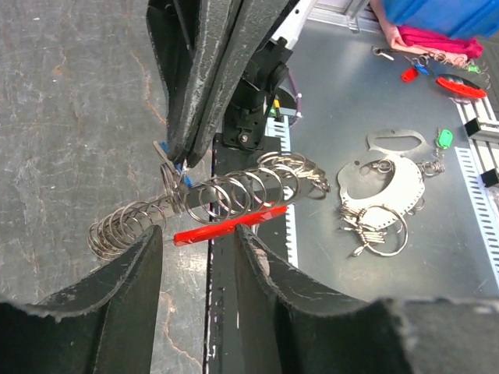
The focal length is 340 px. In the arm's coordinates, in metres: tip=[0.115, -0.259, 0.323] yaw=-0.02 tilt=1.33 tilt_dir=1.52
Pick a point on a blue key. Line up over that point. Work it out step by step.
Blue key: at (179, 170)
Where the gripper would land: (164, 308)
Error right in the picture ≈ -0.009 m (measured parallel to the ground, though from here the point appears right of the landing spot)
Error up in the picture ≈ 0.015 m
Picture right, in the arm's axes = (cos(yaw), sin(yaw)) = (cos(-0.02), sin(-0.02)) = (1.000, -0.020)
Picture up, in the arm's axes = (-sin(yaw), cos(yaw)) = (0.020, 1.000)
Move = error right × picture right + error up × picture up = -0.009 × (1.000, -0.020) + 0.015 × (0.020, 1.000) = (-0.009, 0.015) m
New position = tip + move = (0.115, -0.259) + (-0.009, 0.015) = (0.106, -0.244) m
Distance to move = √((-0.009)² + 0.015²) = 0.017 m
Lined up already (within 0.02 m)? 0.017 < 0.02, so yes
